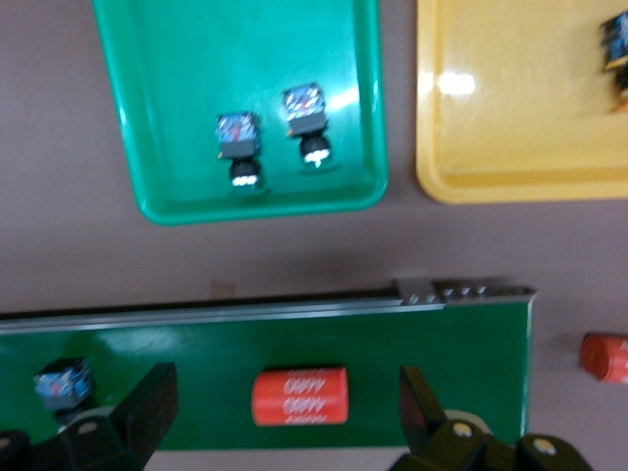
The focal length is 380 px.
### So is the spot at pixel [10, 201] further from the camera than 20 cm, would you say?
Yes.

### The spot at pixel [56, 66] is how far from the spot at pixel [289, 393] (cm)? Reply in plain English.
39.6 cm

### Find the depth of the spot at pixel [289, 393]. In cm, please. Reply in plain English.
Depth: 34.3 cm.

